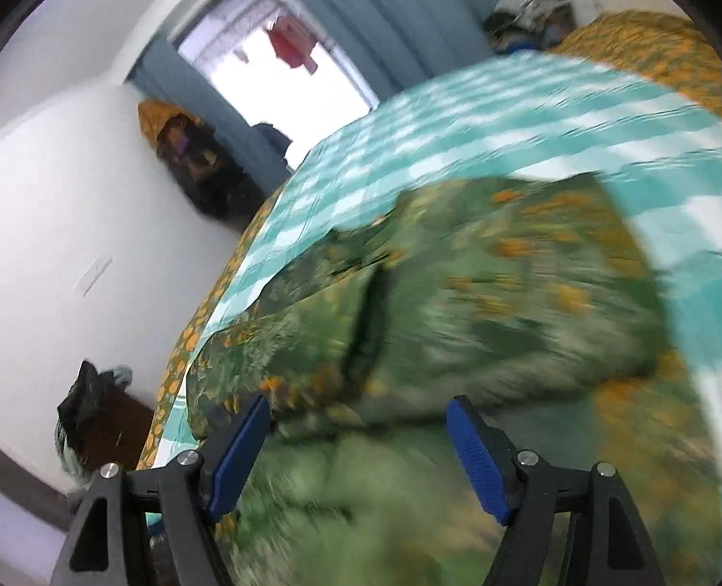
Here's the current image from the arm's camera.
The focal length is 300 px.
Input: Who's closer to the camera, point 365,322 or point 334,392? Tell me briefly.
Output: Point 334,392 is closer.
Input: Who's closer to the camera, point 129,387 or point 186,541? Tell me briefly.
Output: Point 186,541 is closer.
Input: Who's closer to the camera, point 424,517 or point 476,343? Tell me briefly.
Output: Point 424,517 is closer.
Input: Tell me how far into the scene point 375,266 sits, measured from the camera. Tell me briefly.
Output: It's about 0.302 m away.
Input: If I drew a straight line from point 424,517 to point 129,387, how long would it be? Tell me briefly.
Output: 1.912 m
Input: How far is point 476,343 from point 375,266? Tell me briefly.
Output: 0.148 m
